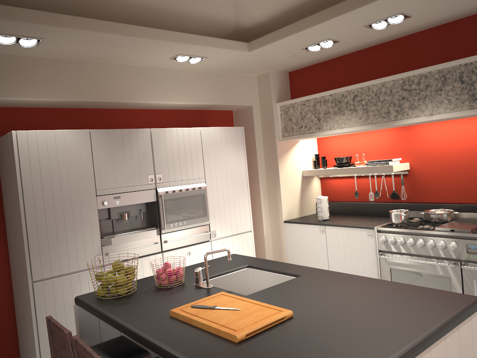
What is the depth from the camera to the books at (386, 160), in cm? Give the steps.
Edges: (367, 162), (401, 159)
Actual size parallel to the image plane ≈ 42.0 cm
Apparent size = √((401 - 367)² + (162 - 159)²) = 34 px
Focal length ≈ 410 px
Depth = focal length × actual size / apparent size = 410 × 42.0 / 34 = 506.5 cm
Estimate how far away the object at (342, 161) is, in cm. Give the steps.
Edges: (335, 161), (351, 159)
Actual size parallel to the image plane ≈ 21.7 cm
Apparent size = √((351 - 335)² + (161 - 159)²) = 16 px
Depth = focal length × actual size / apparent size = 410 × 21.7 / 16 = 556.1 cm
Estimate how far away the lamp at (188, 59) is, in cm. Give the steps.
Edges: (170, 59), (206, 57)
Actual size parallel to the image plane ≈ 38.8 cm
Apparent size = √((206 - 170)² + (59 - 57)²) = 36 px
Depth = focal length × actual size / apparent size = 410 × 38.8 / 36 = 441.9 cm
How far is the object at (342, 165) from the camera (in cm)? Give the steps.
Edges: (333, 166), (354, 165)
Actual size parallel to the image plane ≈ 29.0 cm
Apparent size = √((354 - 333)² + (166 - 165)²) = 21 px
Depth = focal length × actual size / apparent size = 410 × 29.0 / 21 = 566.2 cm
